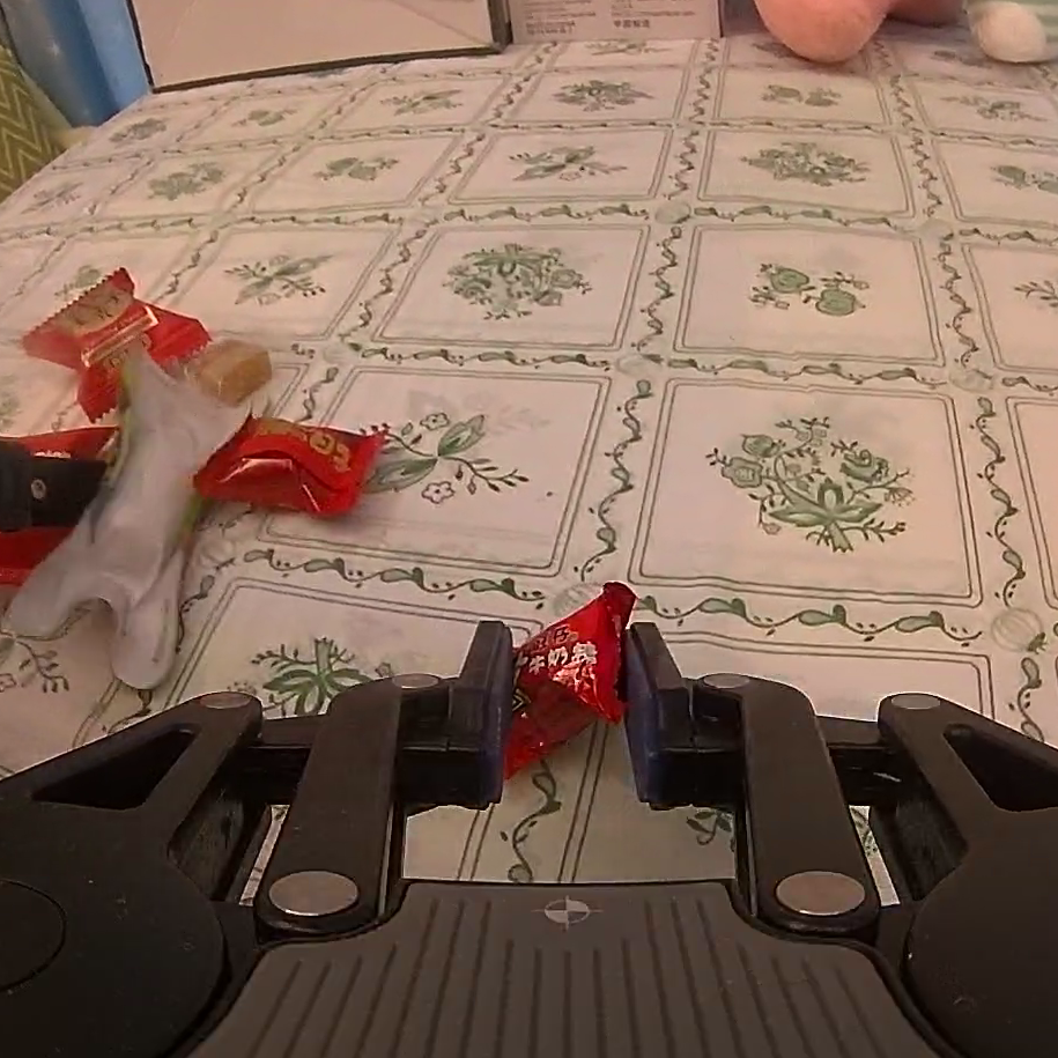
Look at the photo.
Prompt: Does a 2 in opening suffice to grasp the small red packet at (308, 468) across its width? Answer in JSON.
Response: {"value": true}

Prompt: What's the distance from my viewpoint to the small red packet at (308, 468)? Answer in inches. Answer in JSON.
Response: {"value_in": 9}

